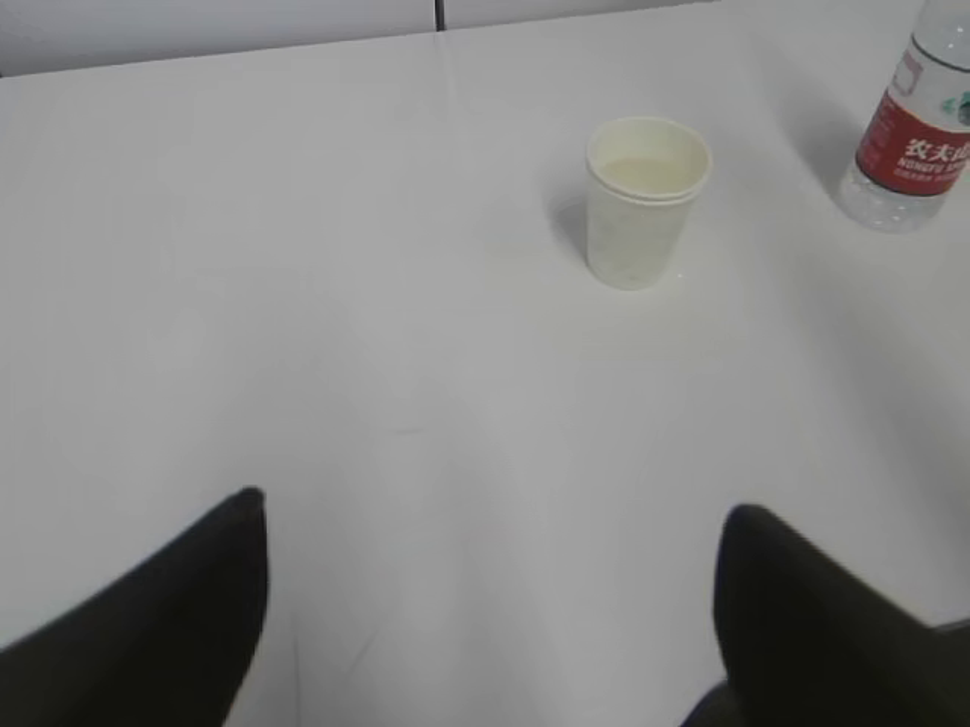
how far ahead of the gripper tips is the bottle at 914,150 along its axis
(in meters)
Estimated 0.362 m.

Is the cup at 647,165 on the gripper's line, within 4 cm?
no

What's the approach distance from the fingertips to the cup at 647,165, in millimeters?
Estimated 348 mm.

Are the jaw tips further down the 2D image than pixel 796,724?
No.

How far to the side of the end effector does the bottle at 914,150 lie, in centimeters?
25.0 cm to the right to line up with the bottle at 914,150.

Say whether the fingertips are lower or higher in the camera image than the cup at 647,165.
In the camera image, the fingertips appear lower than the cup at 647,165.

